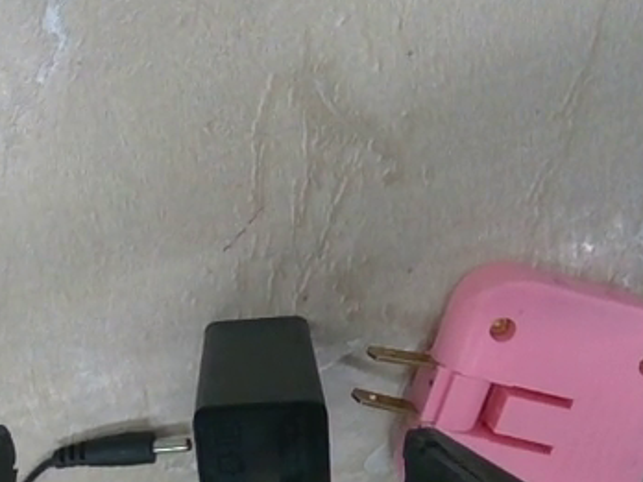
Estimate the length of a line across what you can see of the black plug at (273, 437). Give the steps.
Actual size ≈ 2.5 cm
Edge pixels: (196, 443), (327, 434)
Size in the image = √((327 - 196)² + (443 - 434)²) = 131 px
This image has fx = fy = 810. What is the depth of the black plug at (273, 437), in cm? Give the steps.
Distance = focal length × actual size / size in the image = 810 × 2.5 / 131 = 15.5 cm
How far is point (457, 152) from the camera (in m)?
0.182
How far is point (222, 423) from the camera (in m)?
0.155
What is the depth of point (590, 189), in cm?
18.4
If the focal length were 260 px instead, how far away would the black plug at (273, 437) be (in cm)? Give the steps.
Distance = focal length × actual size / size in the image = 260 × 2.5 / 131 = 5.0 cm
